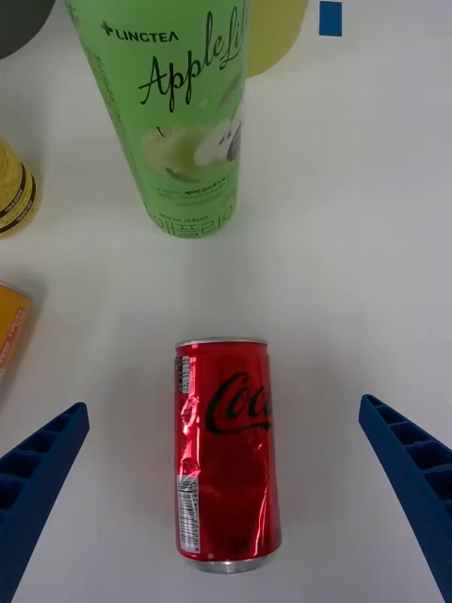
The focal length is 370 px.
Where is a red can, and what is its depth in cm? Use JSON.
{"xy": [226, 457], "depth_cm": 16.9}
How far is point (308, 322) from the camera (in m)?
0.240
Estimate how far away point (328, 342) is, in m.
0.236
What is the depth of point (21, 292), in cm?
24.2
